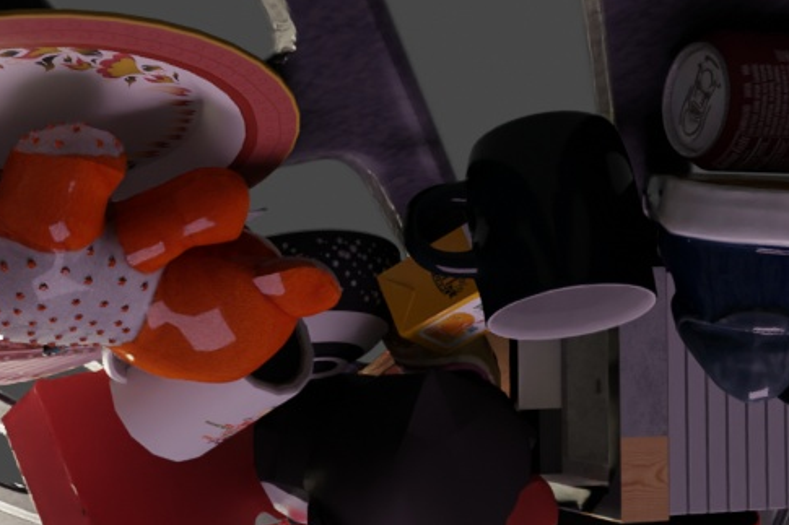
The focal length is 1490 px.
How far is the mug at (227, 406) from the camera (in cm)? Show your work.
Opposite edges: (112, 403), (312, 373)
Physical span ≈ 11.1 cm
Span in the image = √((312 − 112)² + (403 − 373)²) = 202 px
Distance = focal length × physical span ÷ span in the image = 1490 × 11.1 ÷ 202 = 81.9 cm
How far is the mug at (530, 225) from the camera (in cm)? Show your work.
Opposite edges: (403, 232), (653, 232)
Physical span ≈ 12.5 cm
Span in the image = 653 − 403 = 250 px
Distance = focal length × physical span ÷ span in the image = 1490 × 12.5 ÷ 250 = 74.5 cm
